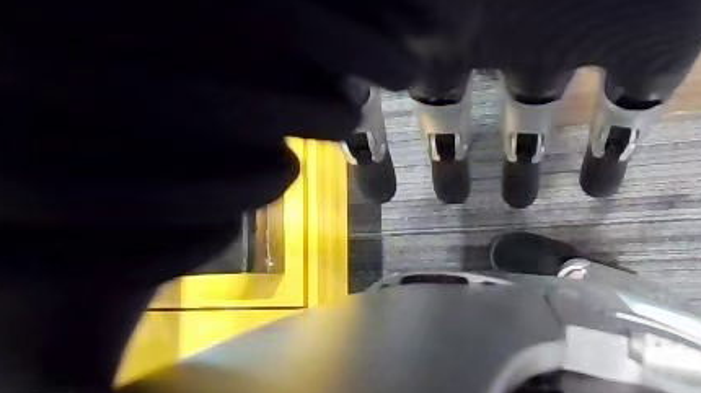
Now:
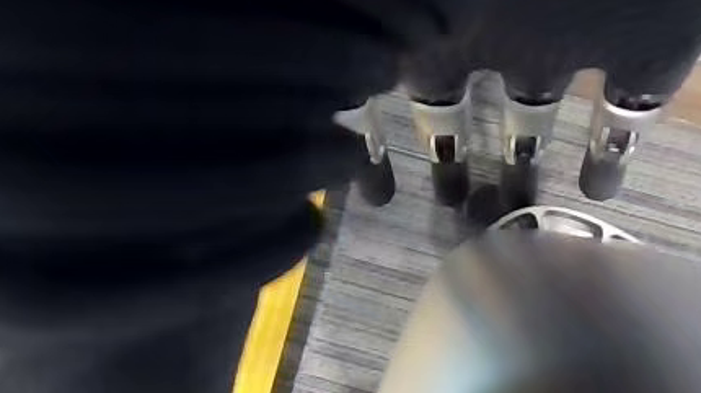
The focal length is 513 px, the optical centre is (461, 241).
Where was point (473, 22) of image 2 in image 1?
on the gripper
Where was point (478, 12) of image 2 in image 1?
on the gripper
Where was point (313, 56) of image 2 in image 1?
on the gripper
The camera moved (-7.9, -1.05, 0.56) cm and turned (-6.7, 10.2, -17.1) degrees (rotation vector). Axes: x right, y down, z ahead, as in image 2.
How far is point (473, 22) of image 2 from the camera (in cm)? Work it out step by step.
Match in image 1: it moves with the camera, so can't triangulate
Depth: about 8.3 cm
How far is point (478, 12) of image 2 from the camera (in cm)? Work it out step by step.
Match in image 1: it moves with the camera, so can't triangulate
Depth: about 8.1 cm
